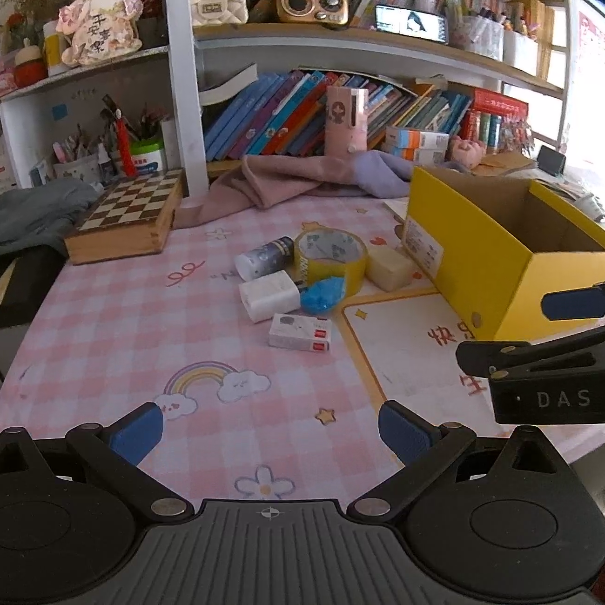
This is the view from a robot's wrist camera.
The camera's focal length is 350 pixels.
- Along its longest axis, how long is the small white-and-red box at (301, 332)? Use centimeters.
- 5.6 cm
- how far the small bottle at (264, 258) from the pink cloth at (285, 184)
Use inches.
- 9.8 in
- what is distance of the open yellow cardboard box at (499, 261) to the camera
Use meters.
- 0.270 m
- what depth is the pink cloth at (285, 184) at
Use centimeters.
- 57.5 cm
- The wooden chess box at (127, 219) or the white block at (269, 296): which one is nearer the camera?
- The white block
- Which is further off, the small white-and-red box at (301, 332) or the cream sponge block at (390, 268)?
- The cream sponge block
